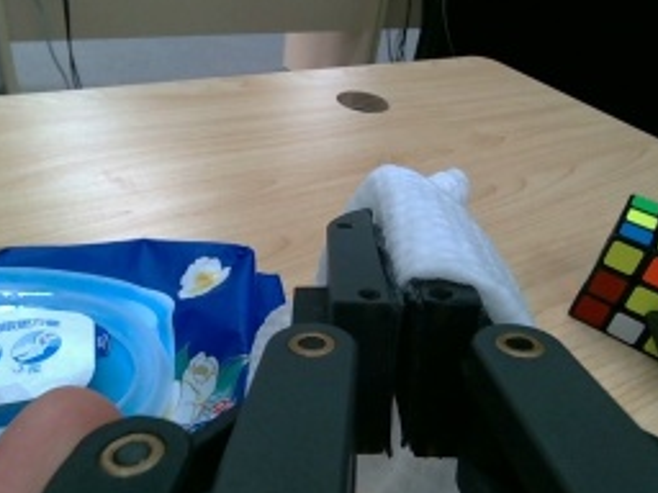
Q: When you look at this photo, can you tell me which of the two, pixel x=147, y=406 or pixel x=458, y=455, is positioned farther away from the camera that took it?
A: pixel x=147, y=406
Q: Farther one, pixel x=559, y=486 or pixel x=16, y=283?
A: pixel x=16, y=283
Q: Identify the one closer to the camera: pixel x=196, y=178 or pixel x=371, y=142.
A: pixel x=196, y=178
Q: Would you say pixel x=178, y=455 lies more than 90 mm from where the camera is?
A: no
